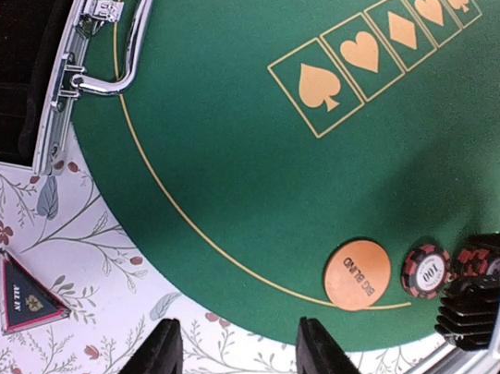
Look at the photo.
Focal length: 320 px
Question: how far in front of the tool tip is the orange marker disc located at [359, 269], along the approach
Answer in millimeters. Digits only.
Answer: 82

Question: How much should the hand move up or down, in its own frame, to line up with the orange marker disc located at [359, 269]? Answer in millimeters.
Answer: down 51

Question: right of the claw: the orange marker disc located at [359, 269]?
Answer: yes

